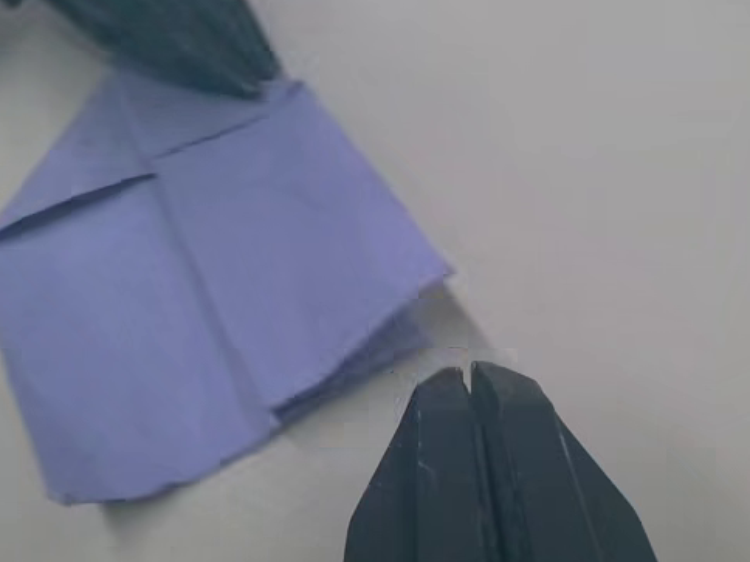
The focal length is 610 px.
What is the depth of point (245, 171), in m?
0.136
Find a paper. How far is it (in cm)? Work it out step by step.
Pixel: (203, 265)
Endpoints: (8, 369), (357, 153)
Apparent size = √((357 - 8)² + (369 - 153)²) = 410 px
Real size ≈ 8.5 cm
Depth = focal length · real size / apparent size = 610 · 8.5 / 410 = 12.6 cm
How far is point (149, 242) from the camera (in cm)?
13.5
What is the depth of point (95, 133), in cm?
14.7
